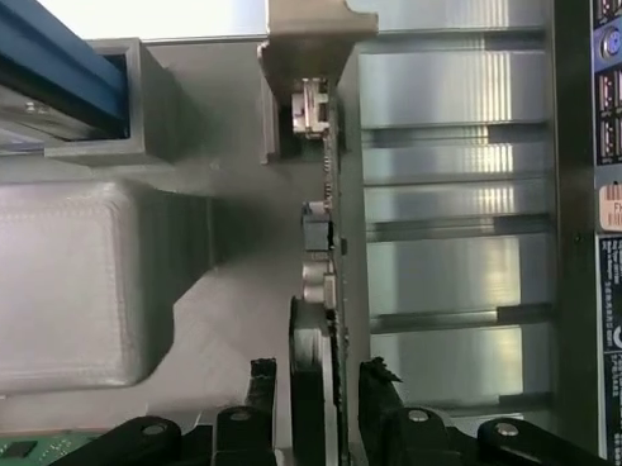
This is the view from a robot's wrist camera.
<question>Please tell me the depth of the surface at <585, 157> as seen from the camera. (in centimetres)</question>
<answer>19.7cm</answer>
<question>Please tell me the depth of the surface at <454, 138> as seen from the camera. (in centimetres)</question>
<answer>21.2cm</answer>
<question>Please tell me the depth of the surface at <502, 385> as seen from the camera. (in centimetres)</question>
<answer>22.0cm</answer>
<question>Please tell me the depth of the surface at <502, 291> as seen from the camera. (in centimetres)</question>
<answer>21.7cm</answer>
